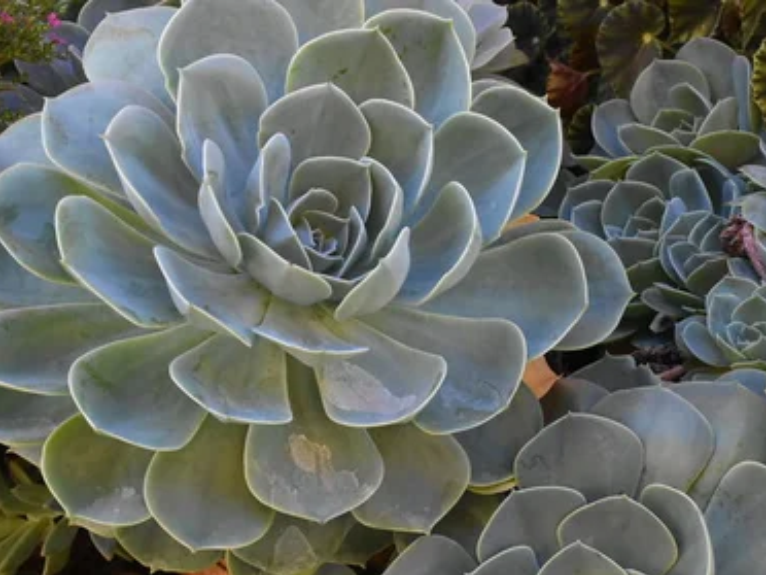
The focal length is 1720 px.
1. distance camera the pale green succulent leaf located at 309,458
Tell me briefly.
684 millimetres from the camera.
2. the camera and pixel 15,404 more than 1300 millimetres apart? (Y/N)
N
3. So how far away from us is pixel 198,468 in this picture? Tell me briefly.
Looks like 687 millimetres.
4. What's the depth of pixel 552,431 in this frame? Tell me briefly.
Somewhere near 718 millimetres.
